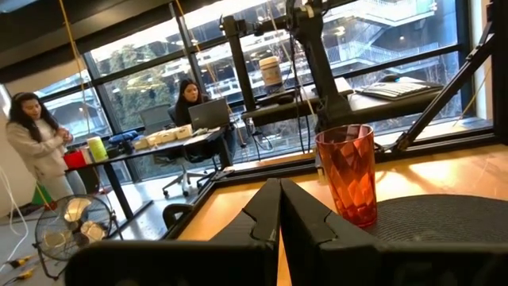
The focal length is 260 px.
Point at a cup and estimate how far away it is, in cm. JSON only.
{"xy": [344, 143], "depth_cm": 38.9}
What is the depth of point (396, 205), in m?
0.463
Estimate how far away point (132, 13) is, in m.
3.076
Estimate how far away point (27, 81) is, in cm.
366.1
